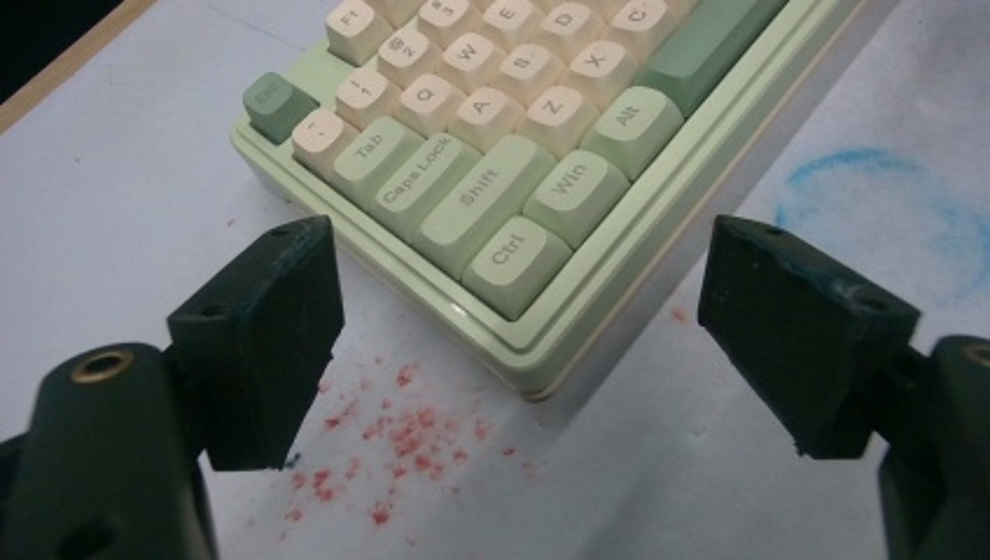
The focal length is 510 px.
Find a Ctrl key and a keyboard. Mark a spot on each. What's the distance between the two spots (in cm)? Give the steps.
Ctrl key: pixel (524, 255), depth ≈ 11.8 cm
Keyboard: pixel (514, 136), depth ≈ 13.4 cm
Offset in the image plane ≈ 3.3 cm
Depth offset = 13.4 - 11.8 = 1.6 cm
Straight-line distance = √(offset in the image plane² + depth offset²) = √(3.3² + 1.6²) = 3.7 cm
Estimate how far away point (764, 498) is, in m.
0.107
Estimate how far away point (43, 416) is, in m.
0.060
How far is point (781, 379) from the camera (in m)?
0.084
